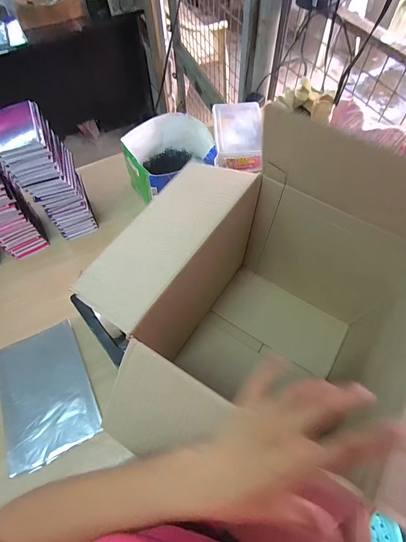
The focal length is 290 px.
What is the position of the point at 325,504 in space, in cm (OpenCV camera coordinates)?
(11.5, 22.0, 26.5)

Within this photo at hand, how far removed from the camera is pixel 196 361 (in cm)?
61.5

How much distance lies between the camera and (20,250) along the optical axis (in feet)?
2.58

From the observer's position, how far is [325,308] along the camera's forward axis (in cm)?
65.2

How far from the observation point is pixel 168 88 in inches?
91.88

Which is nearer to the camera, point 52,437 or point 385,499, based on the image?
point 385,499

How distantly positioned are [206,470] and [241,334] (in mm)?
400

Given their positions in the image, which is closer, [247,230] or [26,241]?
[247,230]

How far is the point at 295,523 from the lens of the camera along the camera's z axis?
233mm

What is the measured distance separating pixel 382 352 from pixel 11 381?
0.73m

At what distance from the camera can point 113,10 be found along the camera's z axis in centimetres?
194.2

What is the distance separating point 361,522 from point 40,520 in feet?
1.19

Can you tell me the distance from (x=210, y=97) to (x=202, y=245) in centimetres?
161.0

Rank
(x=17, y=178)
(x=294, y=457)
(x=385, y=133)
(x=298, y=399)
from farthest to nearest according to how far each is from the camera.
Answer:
(x=385, y=133)
(x=17, y=178)
(x=298, y=399)
(x=294, y=457)

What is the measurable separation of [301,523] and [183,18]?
2.23 m

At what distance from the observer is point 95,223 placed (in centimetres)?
82.7

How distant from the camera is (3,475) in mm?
558

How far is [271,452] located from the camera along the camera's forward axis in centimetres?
23.0

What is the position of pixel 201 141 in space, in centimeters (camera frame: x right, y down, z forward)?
(-0.4, -39.4, 89.4)

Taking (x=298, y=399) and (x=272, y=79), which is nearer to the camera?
(x=298, y=399)

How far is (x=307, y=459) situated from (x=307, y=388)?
2.12 inches

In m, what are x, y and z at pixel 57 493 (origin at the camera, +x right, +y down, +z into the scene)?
(-0.147, 0.225, 0.281)

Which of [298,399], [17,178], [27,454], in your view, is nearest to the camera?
[298,399]
